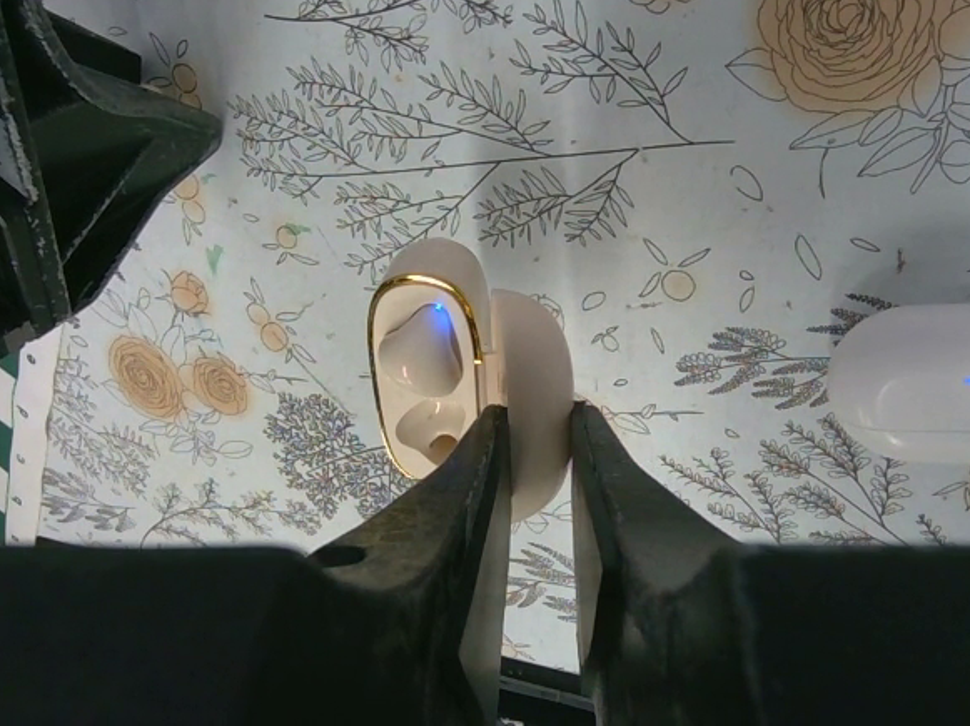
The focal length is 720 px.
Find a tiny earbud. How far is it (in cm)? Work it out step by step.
Position in the image: (416, 354)
Edge pixels: (400, 324), (453, 388)
Span in the image = √((453 − 400)² + (388 − 324)²) = 83 px
Actual span ≈ 1.7 cm
Depth = focal length × actual span / span in the image = 720 × 1.7 / 83 = 14.7 cm
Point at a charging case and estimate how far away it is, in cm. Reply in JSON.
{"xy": [967, 383], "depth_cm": 16.1}
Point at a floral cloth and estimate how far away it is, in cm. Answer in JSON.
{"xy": [752, 132], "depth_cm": 17.7}
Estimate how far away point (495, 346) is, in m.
0.144
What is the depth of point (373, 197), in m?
0.224
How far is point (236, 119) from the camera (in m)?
0.230
